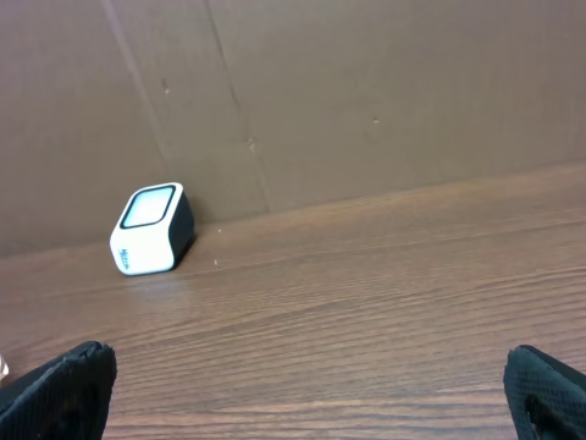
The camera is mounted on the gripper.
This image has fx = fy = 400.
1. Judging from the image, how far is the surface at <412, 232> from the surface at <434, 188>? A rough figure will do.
~13 centimeters
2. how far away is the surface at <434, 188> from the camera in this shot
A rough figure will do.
~59 centimeters
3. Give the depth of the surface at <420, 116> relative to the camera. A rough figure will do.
~57 centimeters
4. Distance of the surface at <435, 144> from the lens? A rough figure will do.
~58 centimeters
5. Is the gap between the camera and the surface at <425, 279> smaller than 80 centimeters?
yes
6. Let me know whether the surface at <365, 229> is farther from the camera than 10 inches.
yes
